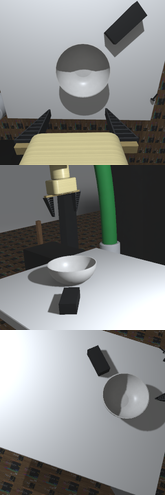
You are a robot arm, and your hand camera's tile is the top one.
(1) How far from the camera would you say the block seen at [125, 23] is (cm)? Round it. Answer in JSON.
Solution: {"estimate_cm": 31}
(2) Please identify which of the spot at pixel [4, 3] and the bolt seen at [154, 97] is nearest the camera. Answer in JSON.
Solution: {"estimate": "spot at pixel [4, 3]"}
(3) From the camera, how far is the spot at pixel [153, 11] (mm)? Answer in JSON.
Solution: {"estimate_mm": 329}
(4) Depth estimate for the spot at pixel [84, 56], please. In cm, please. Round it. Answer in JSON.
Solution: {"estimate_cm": 37}
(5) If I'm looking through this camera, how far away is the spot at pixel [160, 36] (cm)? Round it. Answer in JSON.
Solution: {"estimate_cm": 35}
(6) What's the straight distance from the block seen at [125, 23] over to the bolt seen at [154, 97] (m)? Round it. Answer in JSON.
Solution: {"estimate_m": 0.27}
